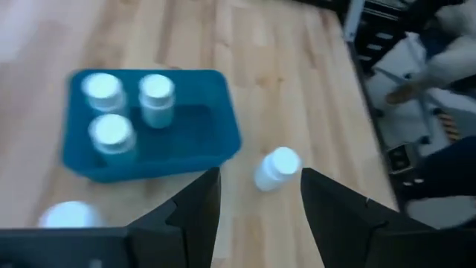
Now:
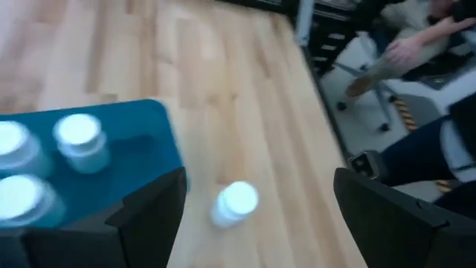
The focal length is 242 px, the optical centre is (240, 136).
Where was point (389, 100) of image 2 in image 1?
[432, 113]
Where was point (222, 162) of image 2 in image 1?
[266, 136]
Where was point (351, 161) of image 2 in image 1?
[387, 152]
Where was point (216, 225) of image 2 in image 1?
[258, 187]
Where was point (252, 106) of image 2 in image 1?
[297, 91]
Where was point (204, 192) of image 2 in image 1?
[248, 159]
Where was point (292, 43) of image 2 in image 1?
[339, 39]
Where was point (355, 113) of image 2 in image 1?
[393, 122]
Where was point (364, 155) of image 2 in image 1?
[403, 146]
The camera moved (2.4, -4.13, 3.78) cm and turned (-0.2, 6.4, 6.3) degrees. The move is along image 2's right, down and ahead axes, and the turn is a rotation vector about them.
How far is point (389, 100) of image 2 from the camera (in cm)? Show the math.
Match in image 1: (432, 113)
Lens distortion: small
With the camera's turn undone = (432, 113) rotated by (0.2, -6.4, -6.3) degrees = (388, 96)
Parallax in y = 96 - 100 = -4 px, too small to triangulate
Depth by eye ≈ 170.4 cm
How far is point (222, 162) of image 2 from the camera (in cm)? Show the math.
Match in image 1: (266, 136)
Lens distortion: small
With the camera's turn undone = (266, 136) rotated by (0.2, -6.4, -6.3) degrees = (239, 134)
Parallax in y = 134 - 162 = -28 px
Pixels from centre = 134 - 136 = -2 px
Depth = (focal length × move down - pixels from centre × move ahead) / parallax = (242 × (-4.13) - (-2) × 3.78) / (-28) = (-999.46 - (-7.56)) / (-28) = -991.9 / (-28) = 35.4 cm
